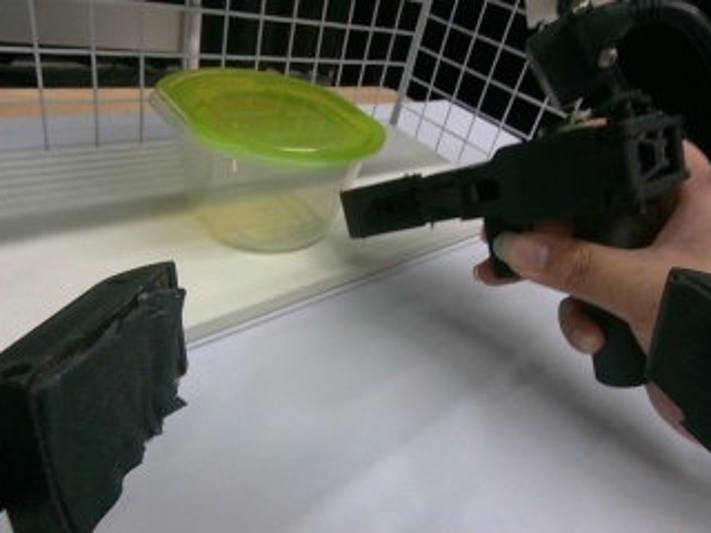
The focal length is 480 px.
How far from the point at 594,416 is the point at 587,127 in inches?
5.69

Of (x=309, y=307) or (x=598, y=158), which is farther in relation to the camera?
(x=309, y=307)

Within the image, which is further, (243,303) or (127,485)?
(243,303)

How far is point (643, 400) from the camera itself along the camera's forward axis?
0.822 feet

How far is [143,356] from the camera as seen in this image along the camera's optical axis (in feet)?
0.231

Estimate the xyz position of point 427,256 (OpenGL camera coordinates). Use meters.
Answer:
(0.046, 0.006, -0.307)

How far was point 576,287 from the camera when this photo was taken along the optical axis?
0.615 feet

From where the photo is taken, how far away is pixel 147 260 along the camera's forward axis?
221 millimetres

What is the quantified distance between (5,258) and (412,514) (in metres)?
0.190

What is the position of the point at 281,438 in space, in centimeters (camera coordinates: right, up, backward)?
(-2.8, -6.5, -18.3)

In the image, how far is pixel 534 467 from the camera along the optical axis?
20.0cm

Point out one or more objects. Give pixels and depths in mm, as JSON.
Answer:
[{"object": "lime-green lid", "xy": [265, 109], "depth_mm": 250}]

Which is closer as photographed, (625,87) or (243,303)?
(625,87)

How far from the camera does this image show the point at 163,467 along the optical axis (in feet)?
0.537

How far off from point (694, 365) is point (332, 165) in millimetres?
157

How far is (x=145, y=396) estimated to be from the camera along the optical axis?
0.072m

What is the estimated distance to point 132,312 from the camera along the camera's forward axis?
0.229 feet

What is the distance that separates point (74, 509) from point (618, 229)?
0.189 meters
